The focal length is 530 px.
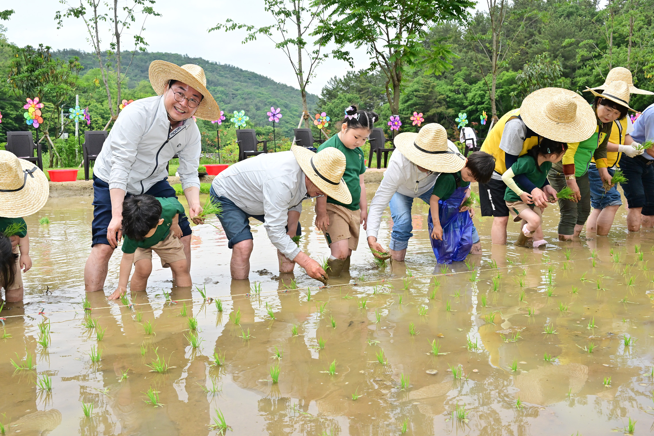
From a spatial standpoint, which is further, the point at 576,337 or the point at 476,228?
the point at 476,228

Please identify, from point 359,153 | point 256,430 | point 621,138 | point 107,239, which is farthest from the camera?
point 621,138

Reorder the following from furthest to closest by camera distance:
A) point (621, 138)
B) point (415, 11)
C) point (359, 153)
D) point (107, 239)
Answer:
point (415, 11) → point (621, 138) → point (359, 153) → point (107, 239)

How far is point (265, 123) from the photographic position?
39.5 meters

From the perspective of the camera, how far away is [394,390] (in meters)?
2.51

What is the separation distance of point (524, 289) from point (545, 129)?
1.80 m

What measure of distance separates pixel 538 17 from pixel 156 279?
1665 centimetres

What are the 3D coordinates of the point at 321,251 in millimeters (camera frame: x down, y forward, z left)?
(373, 5996, 60)

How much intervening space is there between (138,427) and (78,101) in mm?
29694

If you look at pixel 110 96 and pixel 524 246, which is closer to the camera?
pixel 524 246

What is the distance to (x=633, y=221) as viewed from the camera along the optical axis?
6.48 m

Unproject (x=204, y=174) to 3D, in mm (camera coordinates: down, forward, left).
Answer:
(-1057, 13062, 2999)

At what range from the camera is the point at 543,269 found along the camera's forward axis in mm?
4797

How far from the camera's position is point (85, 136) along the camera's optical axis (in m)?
11.8

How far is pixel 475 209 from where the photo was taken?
8874 millimetres

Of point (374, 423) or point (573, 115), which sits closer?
point (374, 423)

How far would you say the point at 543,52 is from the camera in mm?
32648

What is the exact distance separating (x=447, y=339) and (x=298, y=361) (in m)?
0.91

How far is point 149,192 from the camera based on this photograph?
4.43 metres

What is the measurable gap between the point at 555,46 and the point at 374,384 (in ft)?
120

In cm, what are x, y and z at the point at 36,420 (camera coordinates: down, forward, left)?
(87, 230, 125)

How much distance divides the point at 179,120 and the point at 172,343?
1.76 m

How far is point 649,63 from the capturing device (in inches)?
844
